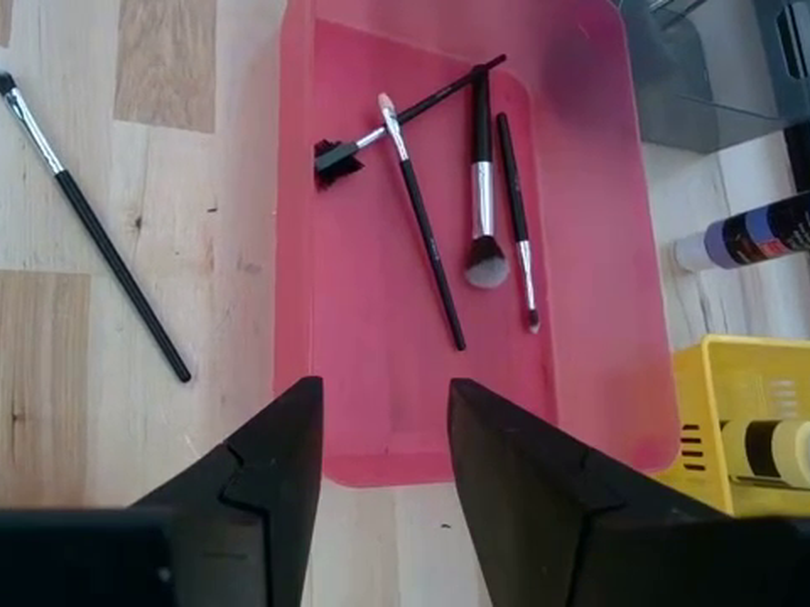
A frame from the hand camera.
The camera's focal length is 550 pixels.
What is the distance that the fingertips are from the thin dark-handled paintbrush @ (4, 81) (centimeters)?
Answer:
22.4 centimeters in a straight line.
